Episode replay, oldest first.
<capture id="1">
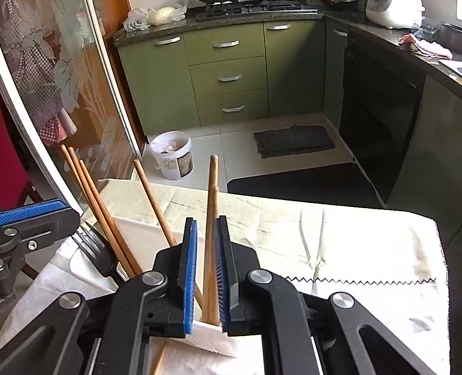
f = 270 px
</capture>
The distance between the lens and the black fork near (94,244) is 19.7 cm.
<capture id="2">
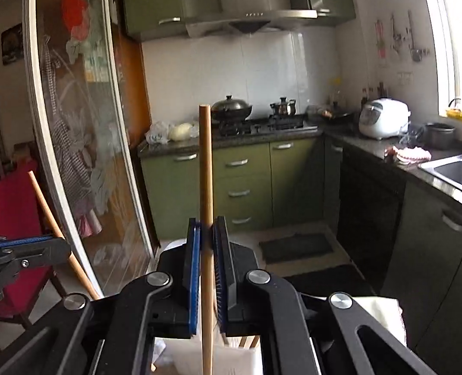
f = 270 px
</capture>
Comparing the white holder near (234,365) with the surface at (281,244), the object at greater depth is the surface at (281,244).
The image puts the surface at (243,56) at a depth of 201.8 cm.
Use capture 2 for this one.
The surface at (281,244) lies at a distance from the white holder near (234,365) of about 164.9 cm.
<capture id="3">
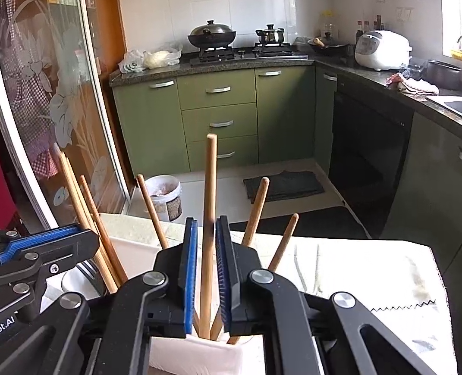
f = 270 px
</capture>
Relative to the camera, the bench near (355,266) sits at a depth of 34.3 cm.
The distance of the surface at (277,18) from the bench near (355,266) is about 202.0 cm.
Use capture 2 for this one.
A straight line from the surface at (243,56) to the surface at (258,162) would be 95.1 cm long.
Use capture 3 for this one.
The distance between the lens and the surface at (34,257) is 9.7 cm.
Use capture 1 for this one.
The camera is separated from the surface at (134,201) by 44.5 cm.
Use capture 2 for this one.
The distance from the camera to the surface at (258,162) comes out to 178.4 cm.
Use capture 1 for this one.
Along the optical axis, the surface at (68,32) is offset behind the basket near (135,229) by 62.1 cm.
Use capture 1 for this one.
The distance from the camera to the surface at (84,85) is 100.4 cm.
